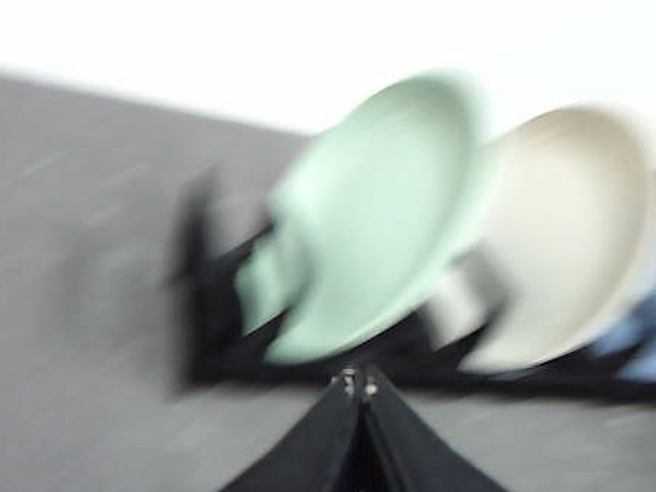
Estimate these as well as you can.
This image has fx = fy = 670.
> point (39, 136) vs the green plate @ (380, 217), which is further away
point (39, 136)
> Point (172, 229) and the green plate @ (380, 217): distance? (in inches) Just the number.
7.6
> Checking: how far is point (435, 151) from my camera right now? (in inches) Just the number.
16.3
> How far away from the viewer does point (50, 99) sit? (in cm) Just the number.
67.4
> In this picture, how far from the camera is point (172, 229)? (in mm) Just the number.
537
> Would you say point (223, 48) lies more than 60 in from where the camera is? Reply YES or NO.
NO
